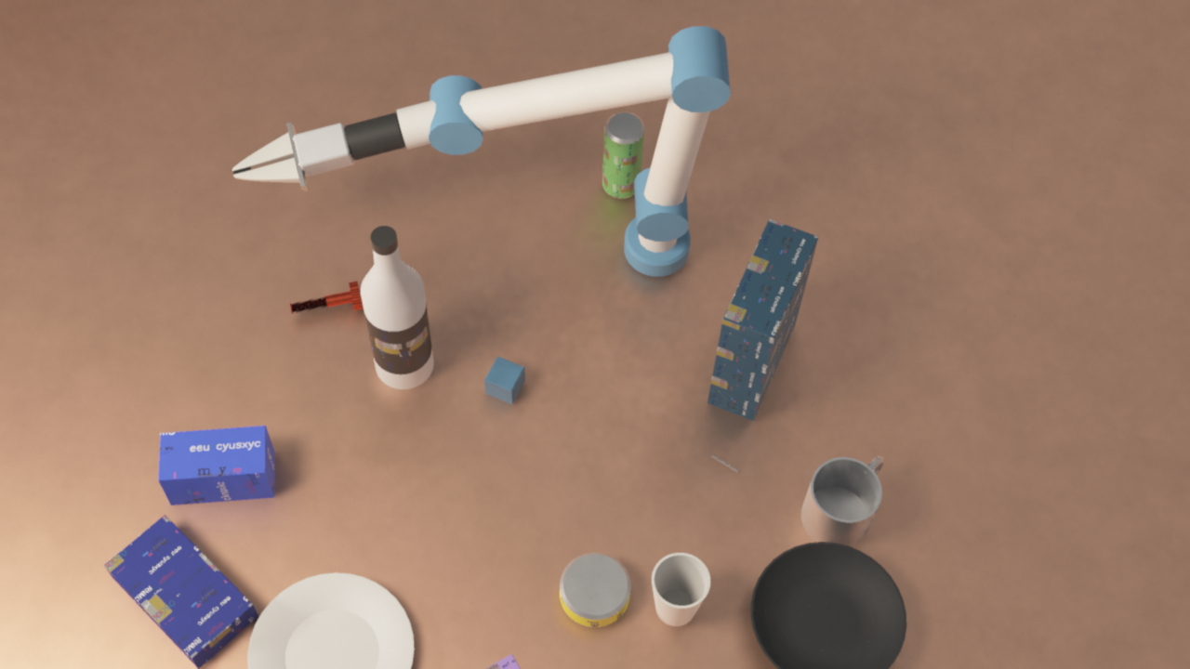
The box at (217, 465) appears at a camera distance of 1.91 m.
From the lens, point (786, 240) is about 1.92 m away.
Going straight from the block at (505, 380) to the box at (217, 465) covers 0.37 m.
